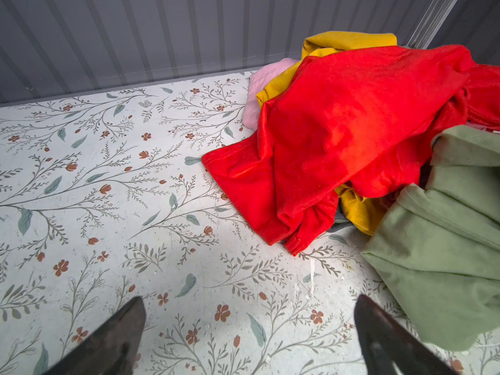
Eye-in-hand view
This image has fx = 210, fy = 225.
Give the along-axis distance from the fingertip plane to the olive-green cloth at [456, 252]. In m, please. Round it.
0.09 m.
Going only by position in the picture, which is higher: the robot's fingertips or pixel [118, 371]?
The robot's fingertips.
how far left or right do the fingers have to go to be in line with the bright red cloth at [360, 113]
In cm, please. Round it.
Right: 12 cm.
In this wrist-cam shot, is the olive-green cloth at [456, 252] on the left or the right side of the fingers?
Right.
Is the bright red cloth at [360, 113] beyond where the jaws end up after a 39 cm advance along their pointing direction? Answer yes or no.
No.
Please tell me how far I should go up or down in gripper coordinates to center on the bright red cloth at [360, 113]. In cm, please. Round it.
Up: 5 cm.
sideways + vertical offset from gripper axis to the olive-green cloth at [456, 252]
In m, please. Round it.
Right: 0.20 m; down: 0.05 m.
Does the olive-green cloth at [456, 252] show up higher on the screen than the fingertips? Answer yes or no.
Yes.
